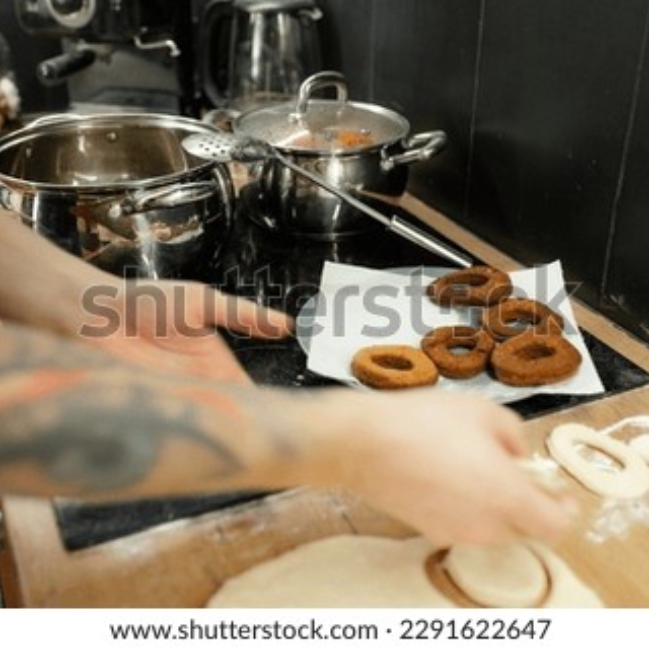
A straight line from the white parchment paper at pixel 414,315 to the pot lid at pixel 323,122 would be 0.3 meters long.
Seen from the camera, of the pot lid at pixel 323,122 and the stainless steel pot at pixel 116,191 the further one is the pot lid.
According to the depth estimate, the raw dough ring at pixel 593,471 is 1.0 meters from the camera.
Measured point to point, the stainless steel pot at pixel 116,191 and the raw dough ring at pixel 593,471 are 0.5 meters apart.
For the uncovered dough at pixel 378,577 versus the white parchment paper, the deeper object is the white parchment paper.
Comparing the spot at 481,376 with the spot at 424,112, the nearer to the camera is the spot at 481,376.
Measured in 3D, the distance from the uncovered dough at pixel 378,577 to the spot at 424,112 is 0.7 meters.
